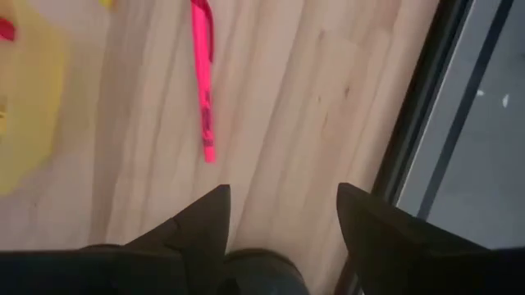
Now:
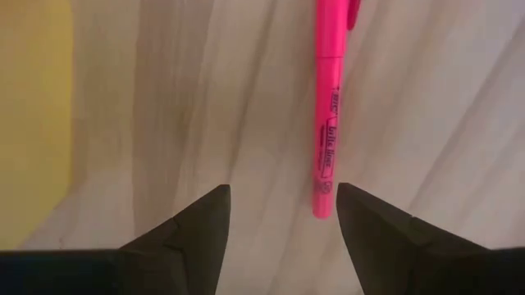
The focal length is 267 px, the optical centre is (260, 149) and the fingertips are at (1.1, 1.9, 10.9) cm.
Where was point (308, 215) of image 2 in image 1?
[202, 162]
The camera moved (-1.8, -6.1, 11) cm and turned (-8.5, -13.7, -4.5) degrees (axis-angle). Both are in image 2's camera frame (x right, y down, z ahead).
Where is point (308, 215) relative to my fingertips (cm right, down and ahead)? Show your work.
In image 1: (202, 162)
Lens distortion: small
Corrected for the turn = (202, 162) rotated by (8.5, 13.7, 4.5) degrees = (267, 120)
Shift in y = 120 - 215 = -95 px
Pixels from centre = 120 - 149 = -29 px
Depth = (focal length · move down - pixels from centre · move ahead) / shift = (267 · (-6.1) - (-29) · 11) / (-95) = (-1628.7 - (-319)) / (-95) = -1309.7 / (-95) = 13.8 cm
Right of the camera = (x - centre x) · depth / focal length = (308 - 260) · 13.8 / 267 = 2.5 cm
Down from the camera = (y - centre y) · depth / focal length = (215 - 149) · 13.8 / 267 = 3.4 cm
Offset = (right, down, depth) - fingertips = (2.5, 3.4, 13.8) - (1.1, 1.9, 10.9) = (1.4, 1.5, 2.9) cm
Between the fingers? no
